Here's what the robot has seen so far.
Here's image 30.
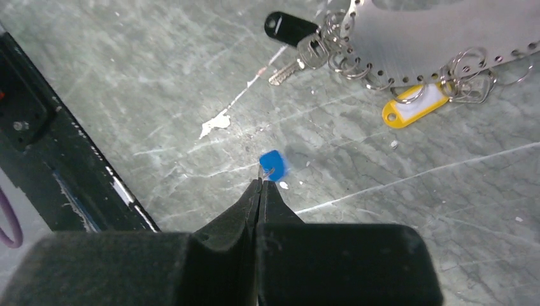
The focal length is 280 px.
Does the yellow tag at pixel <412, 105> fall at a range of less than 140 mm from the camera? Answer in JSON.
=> {"result": false}
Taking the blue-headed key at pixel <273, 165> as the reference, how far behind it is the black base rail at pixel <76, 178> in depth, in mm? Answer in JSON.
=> {"result_mm": 81}
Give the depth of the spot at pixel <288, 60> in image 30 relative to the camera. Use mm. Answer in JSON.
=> {"result_mm": 227}
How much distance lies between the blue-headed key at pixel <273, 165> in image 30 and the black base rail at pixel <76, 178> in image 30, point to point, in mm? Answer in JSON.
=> {"result_mm": 235}
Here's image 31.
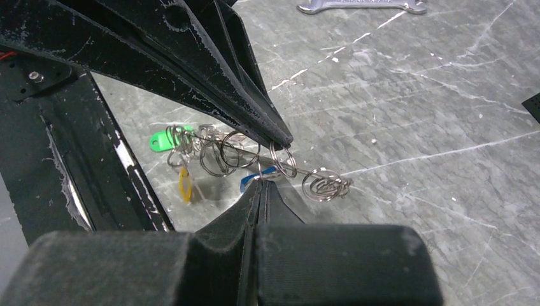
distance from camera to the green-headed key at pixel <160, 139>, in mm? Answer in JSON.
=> {"result_mm": 301}
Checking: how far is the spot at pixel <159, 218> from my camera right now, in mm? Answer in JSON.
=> {"result_mm": 273}
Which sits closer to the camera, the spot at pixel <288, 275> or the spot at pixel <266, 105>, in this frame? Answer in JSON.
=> {"result": "spot at pixel <288, 275>"}
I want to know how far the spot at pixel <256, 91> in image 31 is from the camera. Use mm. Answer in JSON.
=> {"result_mm": 146}
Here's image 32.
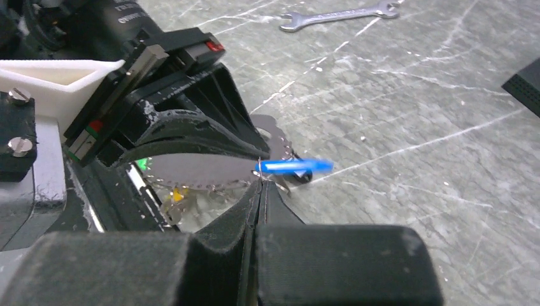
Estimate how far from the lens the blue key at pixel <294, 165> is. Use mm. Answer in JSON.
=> {"result_mm": 168}
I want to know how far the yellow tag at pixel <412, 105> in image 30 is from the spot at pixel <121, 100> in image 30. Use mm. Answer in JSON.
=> {"result_mm": 270}
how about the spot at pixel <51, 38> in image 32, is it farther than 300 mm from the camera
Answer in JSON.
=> {"result": false}
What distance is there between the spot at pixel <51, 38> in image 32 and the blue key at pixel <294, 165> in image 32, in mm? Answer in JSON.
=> {"result_mm": 145}
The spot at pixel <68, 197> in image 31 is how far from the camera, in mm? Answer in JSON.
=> {"result_mm": 274}
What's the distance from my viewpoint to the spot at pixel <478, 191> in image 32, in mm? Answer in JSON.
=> {"result_mm": 288}
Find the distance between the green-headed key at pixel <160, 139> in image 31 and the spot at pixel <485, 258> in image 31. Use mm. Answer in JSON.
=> {"result_mm": 351}
